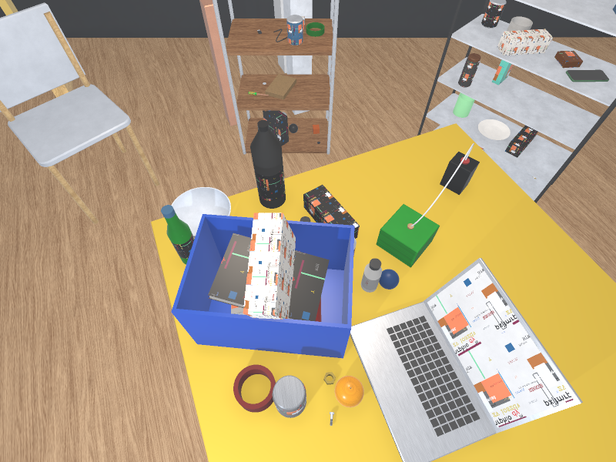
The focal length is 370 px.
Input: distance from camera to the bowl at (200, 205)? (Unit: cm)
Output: 120.9
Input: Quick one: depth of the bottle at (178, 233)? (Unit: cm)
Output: 97.3
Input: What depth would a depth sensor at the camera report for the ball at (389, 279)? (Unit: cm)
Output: 100.9
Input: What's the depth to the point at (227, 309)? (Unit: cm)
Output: 101.6
